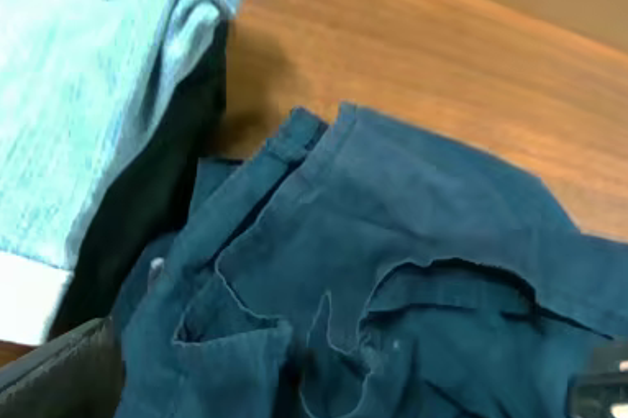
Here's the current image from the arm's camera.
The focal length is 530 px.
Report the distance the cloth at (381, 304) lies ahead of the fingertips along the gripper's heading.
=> ~16.5 cm
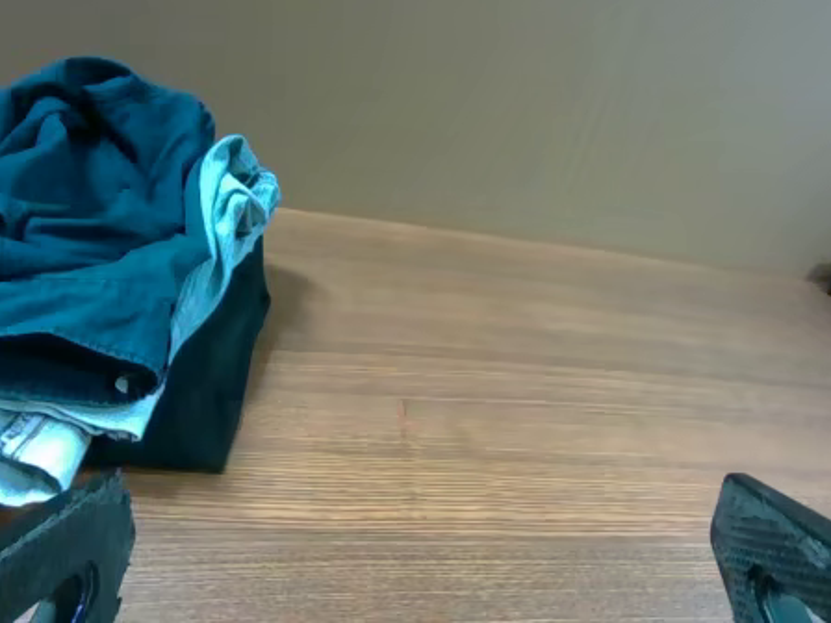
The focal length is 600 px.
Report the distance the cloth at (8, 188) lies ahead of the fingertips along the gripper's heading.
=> ~21.4 cm
